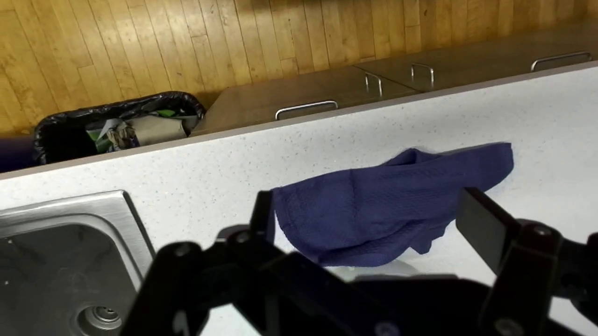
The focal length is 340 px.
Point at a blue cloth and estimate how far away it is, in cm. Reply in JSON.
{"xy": [374, 205], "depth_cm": 44.7}
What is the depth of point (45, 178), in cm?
43.9
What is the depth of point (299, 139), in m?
0.450
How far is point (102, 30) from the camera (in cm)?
117.7
